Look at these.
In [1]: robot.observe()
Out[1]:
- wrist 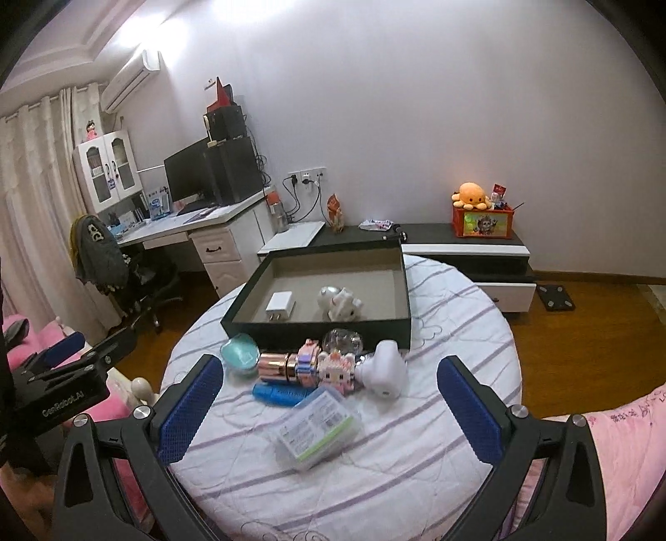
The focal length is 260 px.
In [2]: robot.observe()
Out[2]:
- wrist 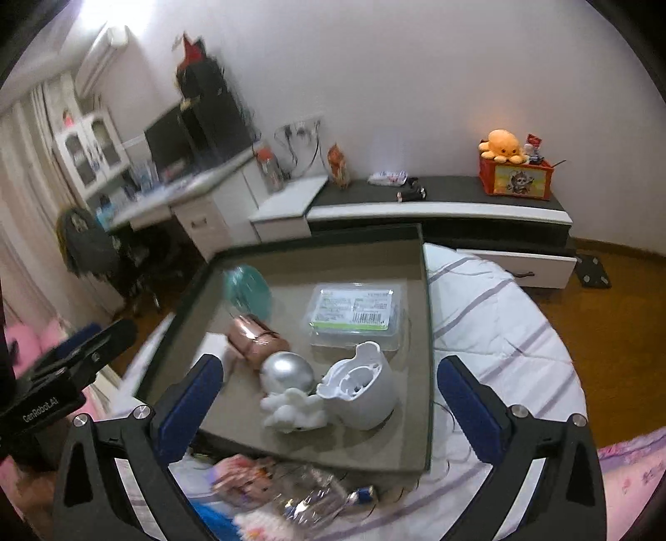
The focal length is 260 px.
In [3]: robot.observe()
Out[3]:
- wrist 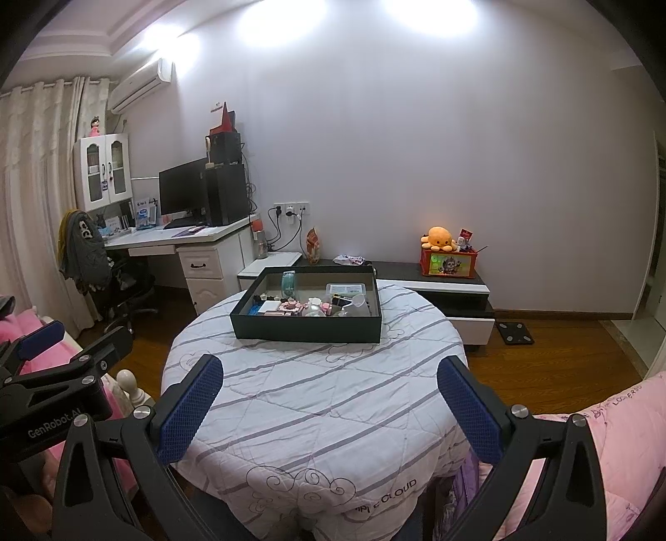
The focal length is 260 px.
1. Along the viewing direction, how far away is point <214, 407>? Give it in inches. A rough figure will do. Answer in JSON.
{"estimate_in": 12}
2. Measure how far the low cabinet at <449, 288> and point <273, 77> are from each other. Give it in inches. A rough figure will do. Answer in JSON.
{"estimate_in": 69}
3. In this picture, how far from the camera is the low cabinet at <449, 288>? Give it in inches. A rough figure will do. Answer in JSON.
{"estimate_in": 51}
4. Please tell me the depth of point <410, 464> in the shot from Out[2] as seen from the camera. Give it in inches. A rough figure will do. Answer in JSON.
{"estimate_in": 6}
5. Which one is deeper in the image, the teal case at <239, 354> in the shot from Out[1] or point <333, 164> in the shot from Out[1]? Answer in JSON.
{"estimate": "point <333, 164> in the shot from Out[1]"}
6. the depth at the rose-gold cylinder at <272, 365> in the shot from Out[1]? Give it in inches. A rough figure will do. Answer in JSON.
{"estimate_in": 12}
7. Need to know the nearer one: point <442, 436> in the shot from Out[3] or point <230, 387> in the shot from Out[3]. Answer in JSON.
{"estimate": "point <442, 436> in the shot from Out[3]"}
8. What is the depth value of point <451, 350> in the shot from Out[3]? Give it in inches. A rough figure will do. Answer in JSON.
{"estimate_in": 16}
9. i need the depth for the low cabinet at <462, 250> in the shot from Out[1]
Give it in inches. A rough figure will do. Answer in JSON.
{"estimate_in": 44}
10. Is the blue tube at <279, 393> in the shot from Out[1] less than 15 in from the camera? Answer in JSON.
{"estimate": true}
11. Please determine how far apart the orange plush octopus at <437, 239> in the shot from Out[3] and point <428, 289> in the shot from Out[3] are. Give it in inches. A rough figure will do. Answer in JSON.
{"estimate_in": 12}
